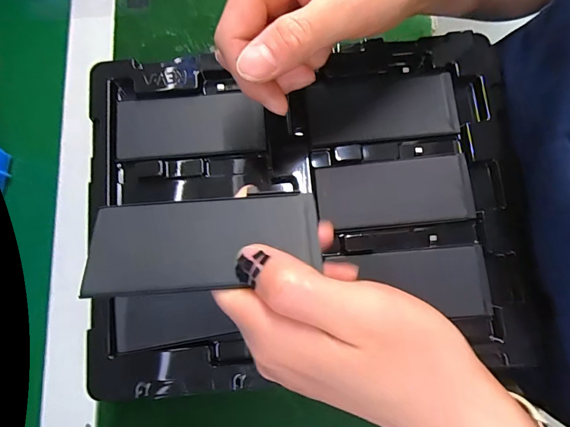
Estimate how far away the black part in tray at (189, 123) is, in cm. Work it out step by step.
Endpoints: (116, 131), (263, 120)
Actual size: about 10.0 cm
Size in pixels = sqrt((263 - 116)^2 + (131 - 120)^2) = 147 px
Focal length: about 380 px
Distance from the camera = focal length * actual size / size in pixels = 380 * 10.0 / 147 = 25.9 cm
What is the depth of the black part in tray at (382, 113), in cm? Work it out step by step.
Endpoints: (307, 115), (455, 102)
Actual size: about 10.0 cm
Size in pixels = sqrt((455 - 307)^2 + (115 - 102)^2) = 149 px
Distance from the camera = focal length * actual size / size in pixels = 380 * 10.0 / 149 = 25.5 cm
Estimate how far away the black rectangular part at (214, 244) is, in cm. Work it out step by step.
Endpoints: (87, 256), (318, 240)
Actual size: about 10.1 cm
Size in pixels = sqrt((318 - 87)^2 + (256 - 240)^2) = 232 px
Distance from the camera = focal length * actual size / size in pixels = 380 * 10.1 / 232 = 16.5 cm
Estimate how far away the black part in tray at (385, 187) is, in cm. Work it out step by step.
Endpoints: (318, 203), (471, 186)
Actual size: about 10.0 cm
Size in pixels = sqrt((471 - 318)^2 + (203 - 186)^2) = 154 px
Distance from the camera = focal length * actual size / size in pixels = 380 * 10.0 / 154 = 24.7 cm
